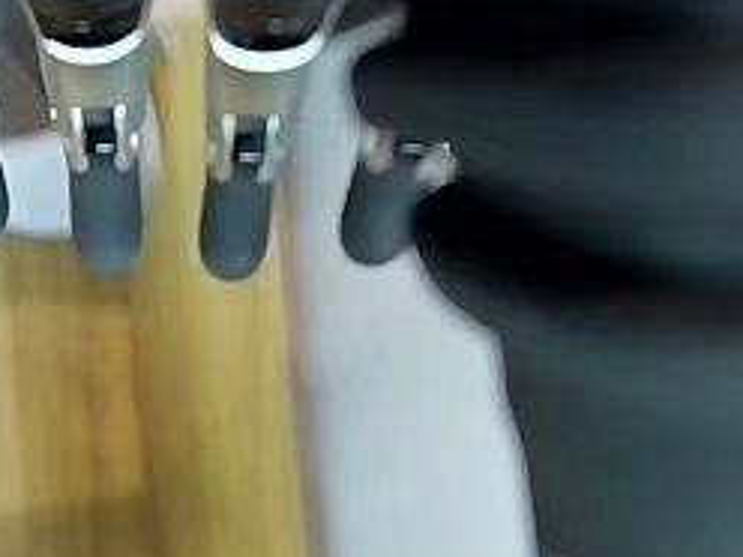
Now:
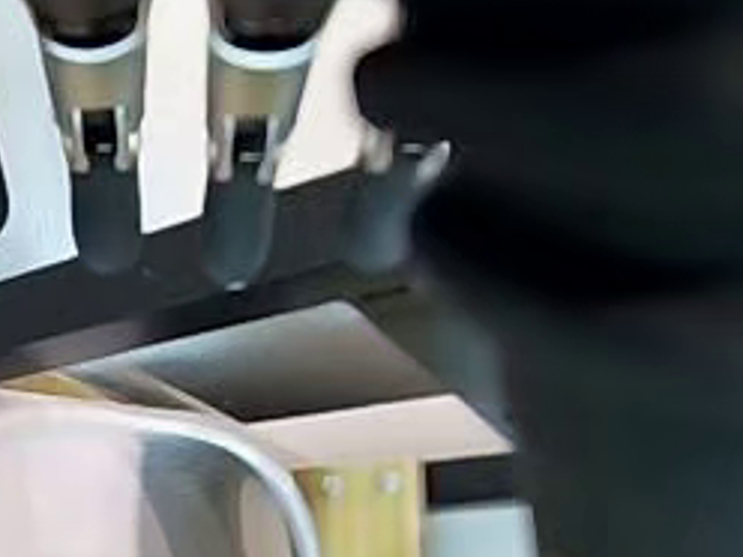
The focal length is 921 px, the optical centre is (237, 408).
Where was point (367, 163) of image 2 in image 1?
on the gripper
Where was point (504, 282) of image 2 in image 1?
on the gripper
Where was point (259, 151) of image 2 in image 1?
on the gripper
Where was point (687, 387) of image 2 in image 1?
on the gripper
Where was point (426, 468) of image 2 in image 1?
hidden
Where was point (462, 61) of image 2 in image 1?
on the gripper
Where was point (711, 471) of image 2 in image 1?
on the gripper
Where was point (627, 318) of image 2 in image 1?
on the gripper
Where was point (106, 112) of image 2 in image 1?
on the gripper
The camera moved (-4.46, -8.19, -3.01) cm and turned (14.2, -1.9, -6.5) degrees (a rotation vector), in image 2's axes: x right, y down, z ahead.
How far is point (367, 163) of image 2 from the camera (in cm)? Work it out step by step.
Same point in image 1: it moves with the camera, so can't triangulate
Estimated depth ~ 13.8 cm
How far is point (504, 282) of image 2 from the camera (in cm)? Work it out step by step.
Same point in image 1: it moves with the camera, so can't triangulate
Estimated depth ~ 6.7 cm
